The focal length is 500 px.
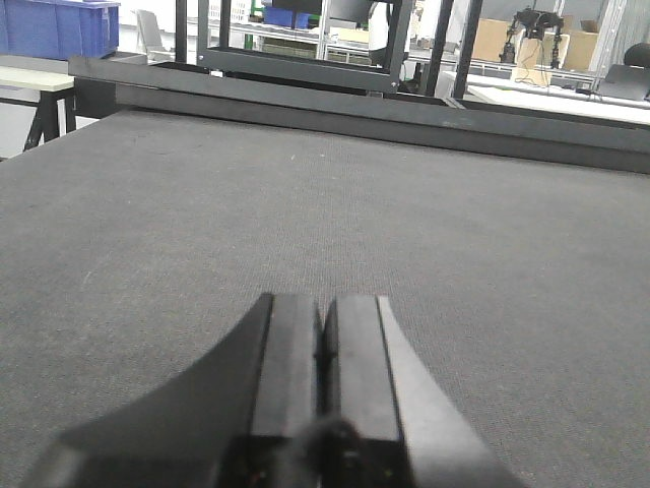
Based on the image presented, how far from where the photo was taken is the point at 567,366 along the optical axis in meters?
0.36

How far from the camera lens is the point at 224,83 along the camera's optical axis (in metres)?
0.93

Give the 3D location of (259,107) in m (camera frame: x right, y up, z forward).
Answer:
(-0.100, 0.214, 0.935)

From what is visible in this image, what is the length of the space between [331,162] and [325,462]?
2.385ft

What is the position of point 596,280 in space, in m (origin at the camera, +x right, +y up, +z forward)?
(0.286, -0.059, 0.510)

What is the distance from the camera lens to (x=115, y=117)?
88.6 cm

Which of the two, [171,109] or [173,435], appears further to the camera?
[171,109]

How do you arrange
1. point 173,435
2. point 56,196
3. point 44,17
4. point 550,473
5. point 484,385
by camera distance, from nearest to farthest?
point 173,435, point 550,473, point 484,385, point 56,196, point 44,17

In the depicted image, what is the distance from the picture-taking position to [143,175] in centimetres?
62.9

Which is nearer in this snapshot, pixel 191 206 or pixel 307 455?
pixel 307 455

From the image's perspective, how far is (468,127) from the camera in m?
0.95

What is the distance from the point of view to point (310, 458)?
0.07 m

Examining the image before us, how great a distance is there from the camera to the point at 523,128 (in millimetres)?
963

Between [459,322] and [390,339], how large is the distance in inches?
12.69

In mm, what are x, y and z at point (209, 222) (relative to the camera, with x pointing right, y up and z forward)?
(-107, 0, 519)

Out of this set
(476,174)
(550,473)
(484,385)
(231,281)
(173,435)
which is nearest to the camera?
(173,435)

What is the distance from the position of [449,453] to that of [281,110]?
907mm

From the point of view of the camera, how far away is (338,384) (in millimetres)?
82

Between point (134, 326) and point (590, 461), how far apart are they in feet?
0.94

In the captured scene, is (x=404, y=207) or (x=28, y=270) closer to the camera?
(x=28, y=270)

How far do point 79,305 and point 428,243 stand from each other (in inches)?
13.51

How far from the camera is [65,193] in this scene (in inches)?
21.50

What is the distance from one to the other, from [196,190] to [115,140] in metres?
0.23
